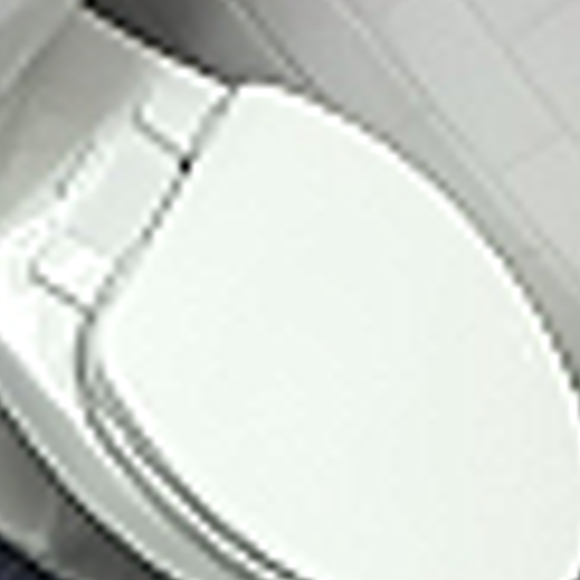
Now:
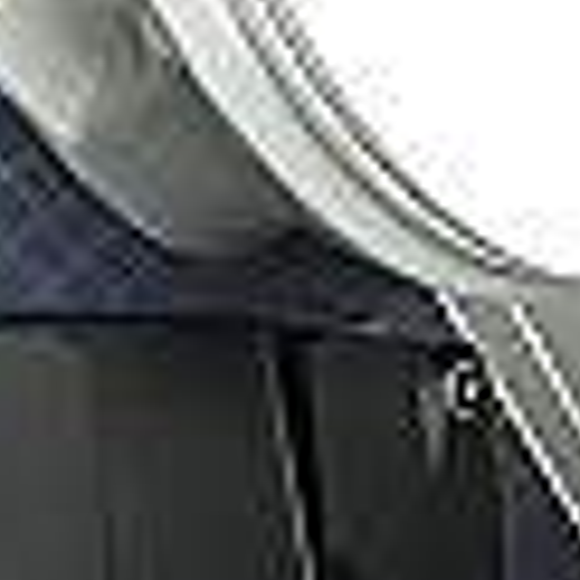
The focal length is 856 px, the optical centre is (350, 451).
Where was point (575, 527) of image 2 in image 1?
out of view
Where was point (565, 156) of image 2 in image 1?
[488, 511]
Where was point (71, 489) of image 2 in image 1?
out of view
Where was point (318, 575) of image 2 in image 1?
out of view
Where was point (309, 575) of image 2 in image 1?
out of view
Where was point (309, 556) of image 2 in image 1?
out of view
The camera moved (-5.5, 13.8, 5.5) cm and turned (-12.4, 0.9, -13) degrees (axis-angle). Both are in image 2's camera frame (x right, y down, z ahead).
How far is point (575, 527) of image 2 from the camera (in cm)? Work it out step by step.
Match in image 1: out of view, so can't triangulate
Estimated depth ≈ 144.7 cm
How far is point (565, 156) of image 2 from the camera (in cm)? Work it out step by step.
Match in image 1: (488, 511)
Lens distortion: small
Without the rotation = (488, 511) rotated by (12.4, -0.9, 13) degrees = (479, 355)
Disparity in y = 355 - 156 = 199 px
Pixels from centre = 355 - 451 = -96 px
Depth = (focal length × move down - pixels from centre × move ahead) / disparity = (856 × 13.8 - (-96) × 5.5) / 199 = (11812.8 - (-528)) / 199 = 12340.8 / 199 = 62.0 cm
